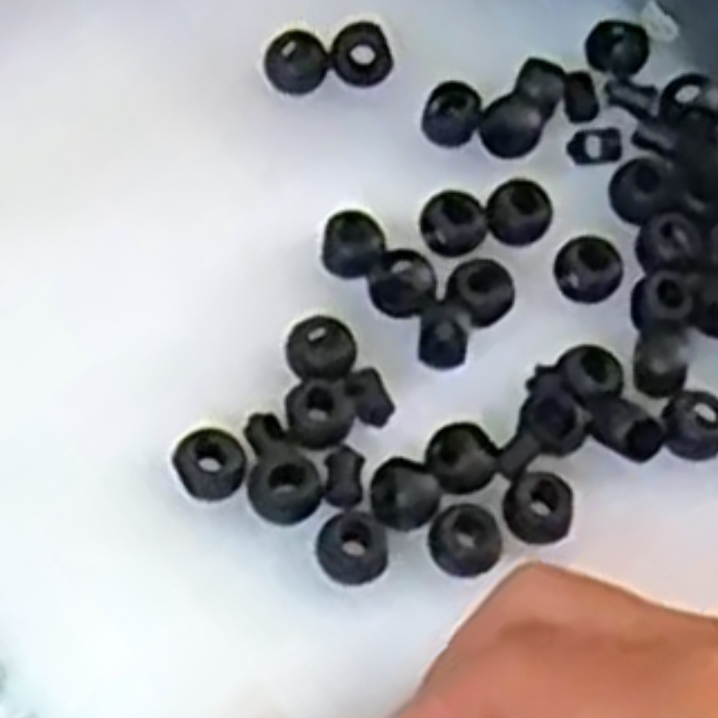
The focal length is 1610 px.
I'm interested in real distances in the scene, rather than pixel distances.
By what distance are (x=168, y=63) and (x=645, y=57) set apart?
136mm

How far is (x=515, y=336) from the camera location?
42.6 cm

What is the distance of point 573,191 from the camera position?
44.9 centimetres

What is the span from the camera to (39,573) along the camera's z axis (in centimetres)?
38.4

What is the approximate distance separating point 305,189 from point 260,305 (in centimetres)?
4.1

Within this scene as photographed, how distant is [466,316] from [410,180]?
0.049 metres

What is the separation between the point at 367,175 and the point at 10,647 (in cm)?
16.2

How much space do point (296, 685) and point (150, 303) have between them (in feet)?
0.361

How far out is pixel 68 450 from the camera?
1.308 feet

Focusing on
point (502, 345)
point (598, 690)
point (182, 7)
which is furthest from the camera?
point (182, 7)

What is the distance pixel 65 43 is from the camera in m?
0.461

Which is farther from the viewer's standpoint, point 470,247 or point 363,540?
point 470,247

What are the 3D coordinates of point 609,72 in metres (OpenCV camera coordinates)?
(0.071, -0.081, 0.470)

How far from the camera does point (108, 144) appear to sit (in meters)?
0.442

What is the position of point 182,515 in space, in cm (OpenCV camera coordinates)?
(-4.3, 3.8, 39.1)

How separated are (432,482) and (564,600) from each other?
0.201 feet

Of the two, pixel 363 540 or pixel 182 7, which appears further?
pixel 182 7

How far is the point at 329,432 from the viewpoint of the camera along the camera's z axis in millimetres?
400

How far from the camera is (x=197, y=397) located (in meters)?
0.405

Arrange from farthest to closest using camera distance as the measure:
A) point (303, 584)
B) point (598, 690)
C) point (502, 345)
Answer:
point (502, 345), point (303, 584), point (598, 690)

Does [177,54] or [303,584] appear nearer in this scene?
[303,584]

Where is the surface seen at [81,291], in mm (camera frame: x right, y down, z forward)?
(-72, -17, 418)

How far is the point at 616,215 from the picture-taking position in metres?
0.445
